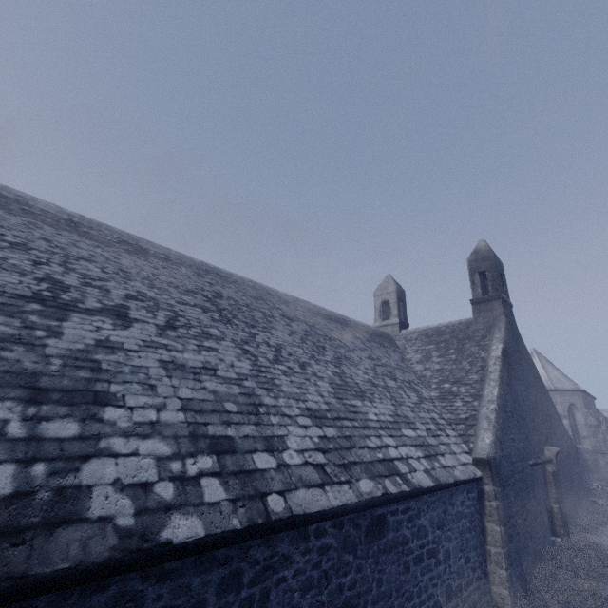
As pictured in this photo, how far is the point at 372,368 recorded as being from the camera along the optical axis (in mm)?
10609

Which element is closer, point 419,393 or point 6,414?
point 6,414

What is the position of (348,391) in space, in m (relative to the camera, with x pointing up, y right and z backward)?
(-2.24, 1.13, -7.74)

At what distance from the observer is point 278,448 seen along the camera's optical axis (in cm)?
457

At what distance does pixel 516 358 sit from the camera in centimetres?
1305

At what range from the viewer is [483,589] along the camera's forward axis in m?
6.84

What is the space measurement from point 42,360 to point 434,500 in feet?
23.8

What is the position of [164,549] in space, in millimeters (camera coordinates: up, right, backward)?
(-2177, -1234, -2695)

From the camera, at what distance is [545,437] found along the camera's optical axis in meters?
13.3

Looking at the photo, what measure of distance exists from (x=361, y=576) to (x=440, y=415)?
670 cm

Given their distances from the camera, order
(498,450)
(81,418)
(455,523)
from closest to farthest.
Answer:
1. (81,418)
2. (455,523)
3. (498,450)

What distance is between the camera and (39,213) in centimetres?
780

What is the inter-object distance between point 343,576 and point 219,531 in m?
2.37

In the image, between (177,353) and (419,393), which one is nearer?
(177,353)

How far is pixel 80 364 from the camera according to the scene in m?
3.96

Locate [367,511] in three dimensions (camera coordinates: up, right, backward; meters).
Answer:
(-3.33, 1.01, -4.87)

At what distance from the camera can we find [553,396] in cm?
2881

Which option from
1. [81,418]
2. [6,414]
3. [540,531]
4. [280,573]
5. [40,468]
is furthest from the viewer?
[540,531]

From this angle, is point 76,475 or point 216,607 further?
point 216,607

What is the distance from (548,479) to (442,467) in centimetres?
885

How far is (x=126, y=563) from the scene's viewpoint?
250cm

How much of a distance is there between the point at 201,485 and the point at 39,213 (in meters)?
8.38

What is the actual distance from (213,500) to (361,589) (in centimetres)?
291
